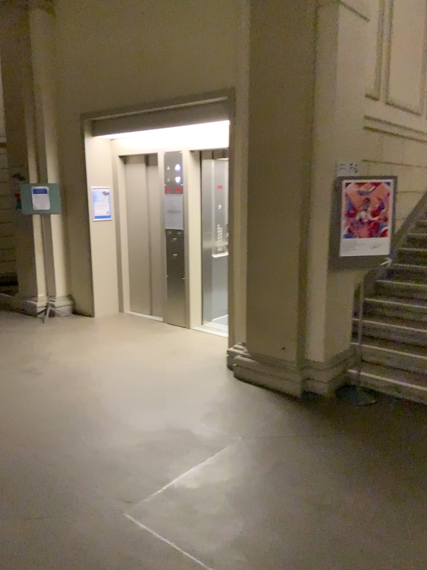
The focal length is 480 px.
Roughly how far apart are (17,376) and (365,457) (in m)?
3.11

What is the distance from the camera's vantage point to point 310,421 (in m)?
3.60

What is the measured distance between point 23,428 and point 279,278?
2306 millimetres

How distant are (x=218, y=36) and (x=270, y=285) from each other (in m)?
2.50

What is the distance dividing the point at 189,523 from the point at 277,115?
302cm

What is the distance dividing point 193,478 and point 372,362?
2.22m

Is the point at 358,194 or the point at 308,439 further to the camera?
the point at 358,194

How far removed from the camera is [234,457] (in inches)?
123

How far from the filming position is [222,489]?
280 cm

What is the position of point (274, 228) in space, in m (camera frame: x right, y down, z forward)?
(0.52, -0.48, 4.05)

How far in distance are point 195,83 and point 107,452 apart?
3.61m

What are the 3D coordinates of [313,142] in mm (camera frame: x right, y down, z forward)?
(789, -1122, 3771)

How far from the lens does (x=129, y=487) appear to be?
2.81 meters

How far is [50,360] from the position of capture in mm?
4856

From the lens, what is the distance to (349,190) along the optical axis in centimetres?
374

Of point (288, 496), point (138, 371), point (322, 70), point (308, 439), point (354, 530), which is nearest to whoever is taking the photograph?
point (354, 530)

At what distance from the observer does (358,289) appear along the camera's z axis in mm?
4503

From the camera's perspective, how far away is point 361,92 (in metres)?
4.12

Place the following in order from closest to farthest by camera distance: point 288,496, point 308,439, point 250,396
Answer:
1. point 288,496
2. point 308,439
3. point 250,396

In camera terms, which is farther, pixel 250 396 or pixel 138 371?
pixel 138 371

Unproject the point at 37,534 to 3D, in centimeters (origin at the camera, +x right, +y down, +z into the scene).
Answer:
(-88, 125, 243)

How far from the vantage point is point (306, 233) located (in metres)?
3.93
